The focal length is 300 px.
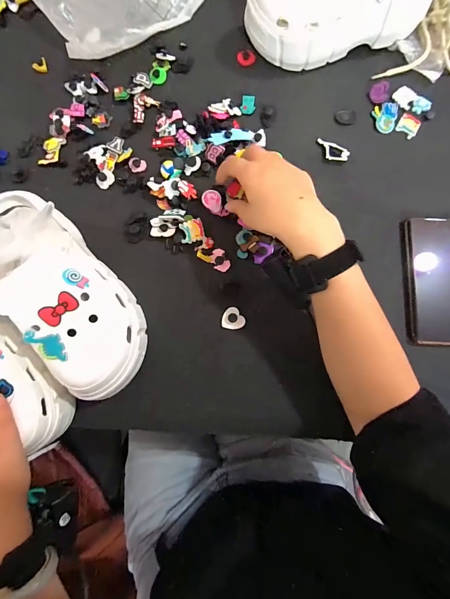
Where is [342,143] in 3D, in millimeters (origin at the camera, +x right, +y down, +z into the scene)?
(160, -214, 411)

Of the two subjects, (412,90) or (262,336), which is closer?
(262,336)

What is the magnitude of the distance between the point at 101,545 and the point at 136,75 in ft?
2.786

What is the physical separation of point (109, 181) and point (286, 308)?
0.956ft

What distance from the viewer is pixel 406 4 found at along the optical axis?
39.7 cm

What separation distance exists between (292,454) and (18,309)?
0.437m

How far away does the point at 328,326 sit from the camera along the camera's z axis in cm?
30.9

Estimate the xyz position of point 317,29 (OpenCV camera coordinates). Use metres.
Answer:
(0.119, -0.348, 0.386)

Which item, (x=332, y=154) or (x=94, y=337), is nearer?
(x=94, y=337)

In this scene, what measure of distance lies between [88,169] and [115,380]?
0.955ft

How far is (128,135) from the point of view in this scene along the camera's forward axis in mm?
425

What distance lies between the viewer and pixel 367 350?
28.9 cm

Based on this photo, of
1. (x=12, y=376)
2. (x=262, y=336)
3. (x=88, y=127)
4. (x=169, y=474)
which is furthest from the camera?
(x=169, y=474)

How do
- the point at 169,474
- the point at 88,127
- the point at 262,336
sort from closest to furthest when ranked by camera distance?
the point at 262,336, the point at 88,127, the point at 169,474

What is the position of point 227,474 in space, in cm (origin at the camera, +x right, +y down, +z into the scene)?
(0.4, 28.4, 48.8)

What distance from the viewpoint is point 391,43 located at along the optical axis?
0.437 meters

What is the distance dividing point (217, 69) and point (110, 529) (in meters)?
0.867

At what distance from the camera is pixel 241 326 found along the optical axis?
14.58 inches

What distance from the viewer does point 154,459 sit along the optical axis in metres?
0.522

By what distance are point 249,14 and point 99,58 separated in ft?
0.719

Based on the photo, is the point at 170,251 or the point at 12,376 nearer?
the point at 12,376

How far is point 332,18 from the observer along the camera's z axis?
0.380m

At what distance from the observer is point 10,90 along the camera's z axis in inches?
17.37
